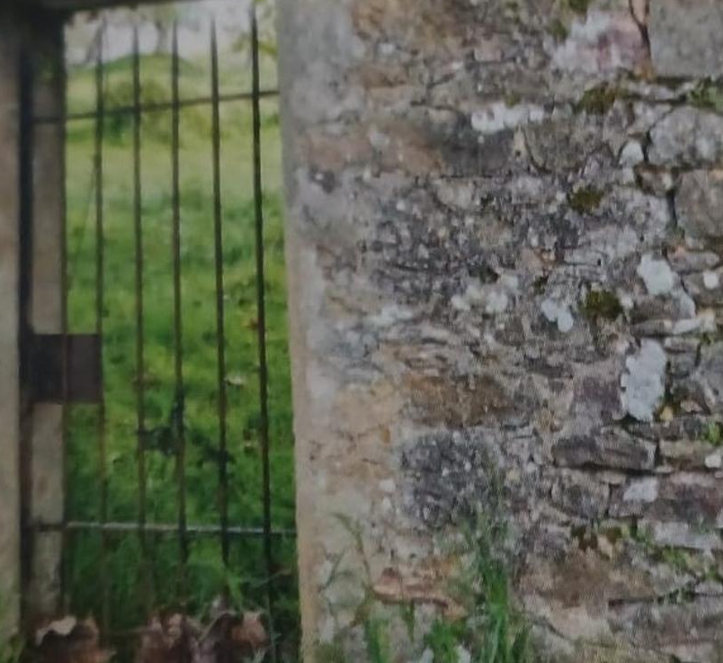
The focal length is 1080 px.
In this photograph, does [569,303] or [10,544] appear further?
[10,544]

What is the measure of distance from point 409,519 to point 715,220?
1.06m

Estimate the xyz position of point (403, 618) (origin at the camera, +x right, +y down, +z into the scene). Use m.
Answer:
(0.11, 0.74, 2.78)

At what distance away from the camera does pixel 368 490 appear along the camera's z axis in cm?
282

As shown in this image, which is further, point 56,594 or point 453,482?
point 56,594

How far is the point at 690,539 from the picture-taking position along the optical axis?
2685mm

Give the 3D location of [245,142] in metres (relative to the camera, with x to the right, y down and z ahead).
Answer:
(-0.53, -0.87, 4.92)

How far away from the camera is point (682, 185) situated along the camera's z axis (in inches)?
107

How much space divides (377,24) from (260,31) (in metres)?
0.68

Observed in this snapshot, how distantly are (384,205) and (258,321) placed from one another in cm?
60

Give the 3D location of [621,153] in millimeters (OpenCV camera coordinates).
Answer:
(651, -446, 2751)

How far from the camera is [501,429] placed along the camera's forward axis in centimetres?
276

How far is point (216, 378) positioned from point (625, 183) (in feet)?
6.48

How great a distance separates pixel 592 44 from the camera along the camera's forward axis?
2.78m

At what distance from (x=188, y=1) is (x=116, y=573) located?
182cm

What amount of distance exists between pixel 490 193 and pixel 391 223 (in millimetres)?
264

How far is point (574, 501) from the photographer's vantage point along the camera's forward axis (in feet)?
8.95

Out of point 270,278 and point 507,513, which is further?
point 270,278

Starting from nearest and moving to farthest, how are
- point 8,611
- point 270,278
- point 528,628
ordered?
point 528,628
point 8,611
point 270,278

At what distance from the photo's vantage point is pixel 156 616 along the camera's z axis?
10.5ft

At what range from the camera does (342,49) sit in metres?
2.87

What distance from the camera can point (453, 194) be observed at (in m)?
2.81

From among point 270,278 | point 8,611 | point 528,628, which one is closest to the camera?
point 528,628
